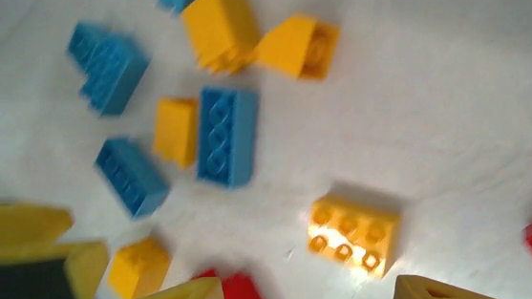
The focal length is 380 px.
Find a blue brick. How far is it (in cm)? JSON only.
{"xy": [130, 173], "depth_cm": 29.4}
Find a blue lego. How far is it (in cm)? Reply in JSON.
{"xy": [227, 111], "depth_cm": 23.6}
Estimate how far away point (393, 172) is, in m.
0.210
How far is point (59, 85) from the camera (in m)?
0.369
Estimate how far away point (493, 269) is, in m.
0.191
